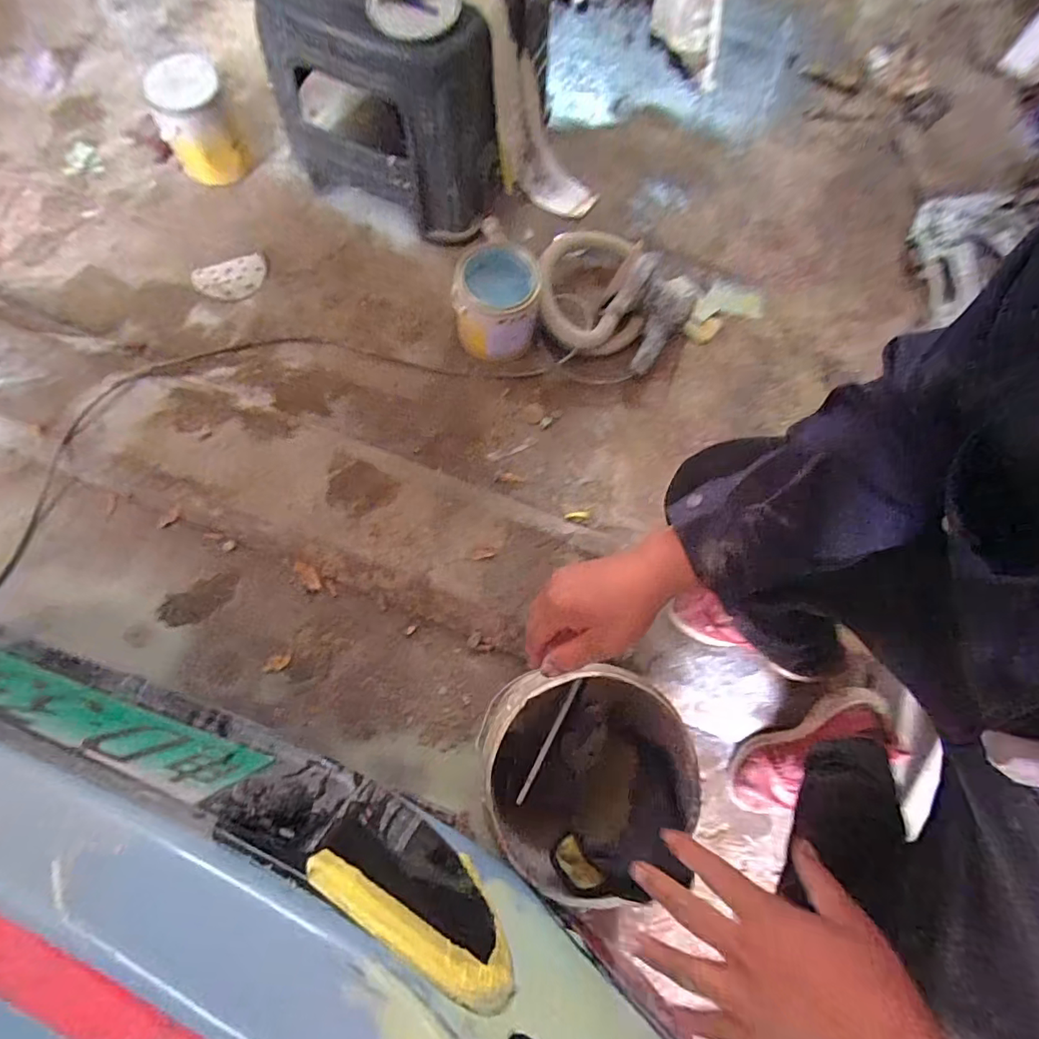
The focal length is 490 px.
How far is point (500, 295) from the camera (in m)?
0.88
